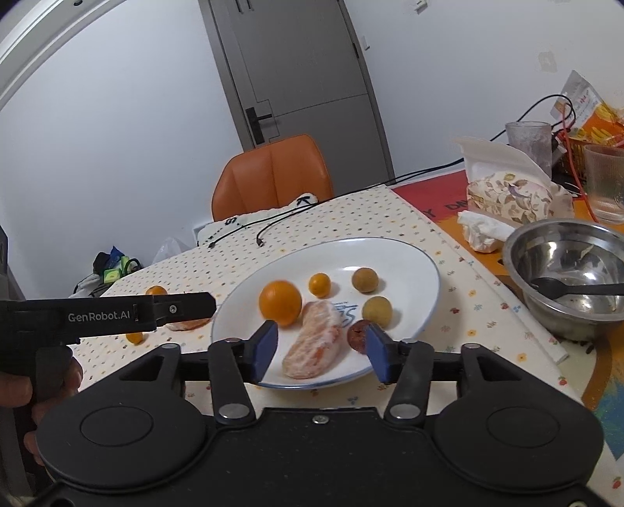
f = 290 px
Can you tell how far the spot at pixel 202,406 is from the camera? A rough figure will do.
roughly 21 centimeters
Tell which is farther away: the spot at pixel 176,373 or the spot at pixel 441,195.
the spot at pixel 441,195
How far does the spot at pixel 75,272 sit from the spot at pixel 552,380? A rough figure will do.
roughly 271 centimeters
Distance of the spot at pixel 552,380 from the lens? A rough figure will do.
roughly 13 centimeters
Of the spot at pixel 343,85 and the spot at pixel 511,354, is the latter farther from the camera? Yes or no?
no
For this image, determine the depth of the spot at pixel 75,272. A rough figure will do.
roughly 176 centimeters
How far is it from the spot at pixel 343,85 over to the spot at pixel 202,406? A rough figure will do.
roughly 185 centimeters
